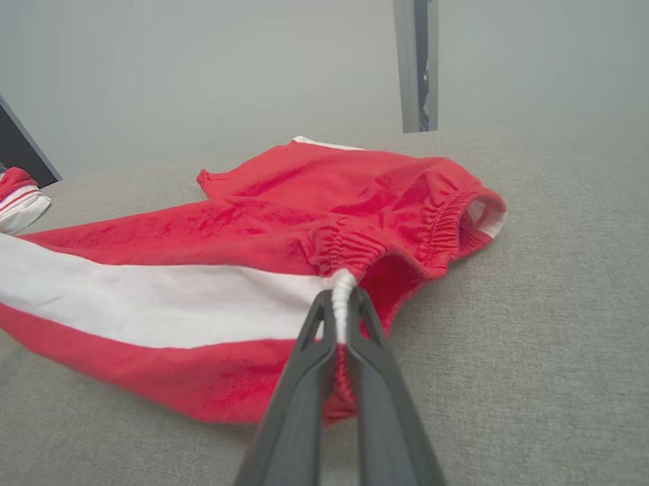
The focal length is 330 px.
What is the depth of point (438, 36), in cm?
57.0
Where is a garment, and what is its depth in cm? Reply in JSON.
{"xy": [158, 298], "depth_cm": 15.3}
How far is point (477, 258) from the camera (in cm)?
21.5
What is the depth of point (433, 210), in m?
0.193
